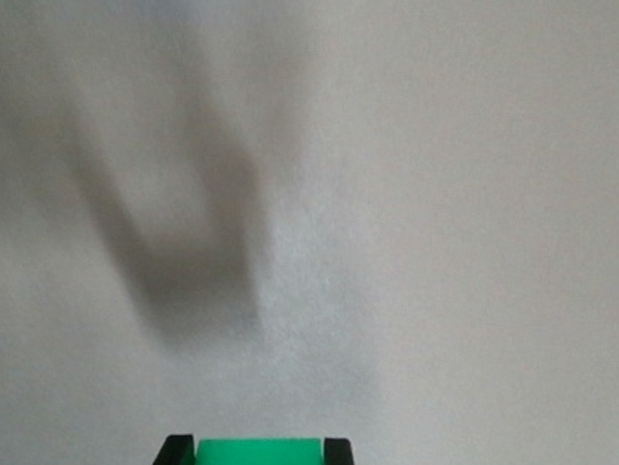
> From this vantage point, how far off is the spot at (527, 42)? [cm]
18.8
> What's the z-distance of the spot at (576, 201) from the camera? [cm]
21.6
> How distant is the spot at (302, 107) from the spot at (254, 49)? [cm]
2.2
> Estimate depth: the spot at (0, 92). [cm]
16.2
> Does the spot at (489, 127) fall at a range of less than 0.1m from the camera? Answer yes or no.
no
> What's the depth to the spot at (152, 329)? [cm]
20.2
